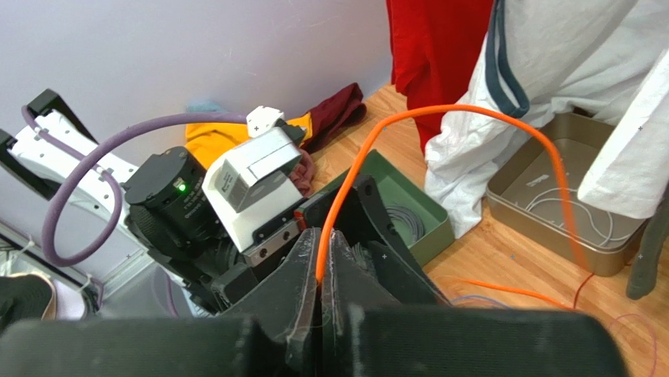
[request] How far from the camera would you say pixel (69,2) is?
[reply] 63.4 centimetres.
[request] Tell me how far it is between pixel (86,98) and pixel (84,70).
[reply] 4.6 centimetres.
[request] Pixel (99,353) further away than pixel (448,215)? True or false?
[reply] False.
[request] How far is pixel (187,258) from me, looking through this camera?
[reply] 33.5 centimetres.
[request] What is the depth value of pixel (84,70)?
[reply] 68.5 centimetres.
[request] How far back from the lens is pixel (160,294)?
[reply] 79.3 centimetres.
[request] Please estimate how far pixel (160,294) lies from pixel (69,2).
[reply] 51.5 centimetres.
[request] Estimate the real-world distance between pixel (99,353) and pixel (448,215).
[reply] 59.8 centimetres.
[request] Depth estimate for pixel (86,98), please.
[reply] 70.4 centimetres.
